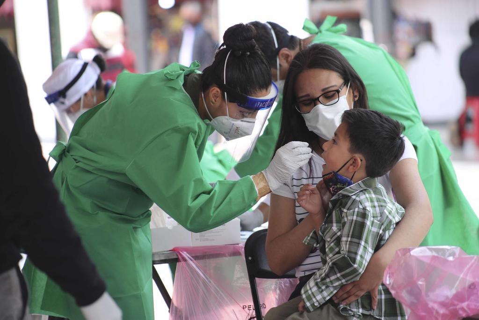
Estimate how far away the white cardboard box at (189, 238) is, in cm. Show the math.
Endpoints: (152, 239), (240, 230)
Physical size ≈ 20.8 cm
Apparent size = √((240 - 152)² + (239 - 230)²) = 88 px
Focal length ≈ 2080 px
Distance from the camera = focal length · physical size / apparent size = 2080 · 20.8 / 88 = 491.6 cm
